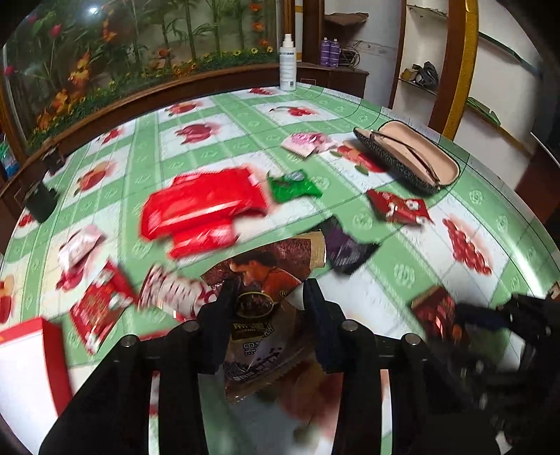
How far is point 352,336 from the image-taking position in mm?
69

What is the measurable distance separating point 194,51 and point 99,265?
1.281m

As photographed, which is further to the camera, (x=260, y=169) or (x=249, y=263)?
(x=260, y=169)

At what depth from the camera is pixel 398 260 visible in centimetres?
16.8

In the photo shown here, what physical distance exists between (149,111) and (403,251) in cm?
124.6

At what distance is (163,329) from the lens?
0.134 metres

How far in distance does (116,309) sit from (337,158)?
0.300 metres

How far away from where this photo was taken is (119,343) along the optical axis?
0.059 metres

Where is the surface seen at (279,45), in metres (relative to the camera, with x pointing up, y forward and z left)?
(1.182, 1.015, -0.063)

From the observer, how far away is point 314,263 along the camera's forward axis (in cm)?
12.9

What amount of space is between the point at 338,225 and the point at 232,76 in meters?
1.222

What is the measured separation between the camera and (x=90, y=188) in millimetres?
256

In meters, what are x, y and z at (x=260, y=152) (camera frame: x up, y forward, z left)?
(0.104, 0.281, 0.012)

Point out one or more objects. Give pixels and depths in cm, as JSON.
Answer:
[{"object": "red flowered packet", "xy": [102, 308], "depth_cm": 12.4}, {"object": "brown snack bag", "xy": [265, 280], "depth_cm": 11.9}, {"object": "red-and-white patterned packet", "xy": [172, 290], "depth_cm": 14.1}]

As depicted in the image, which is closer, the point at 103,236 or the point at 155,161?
the point at 103,236

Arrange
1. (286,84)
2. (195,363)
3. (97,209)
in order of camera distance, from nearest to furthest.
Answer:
1. (195,363)
2. (97,209)
3. (286,84)

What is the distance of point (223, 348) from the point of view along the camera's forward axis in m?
0.076

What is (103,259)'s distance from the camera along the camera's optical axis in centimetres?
17.3
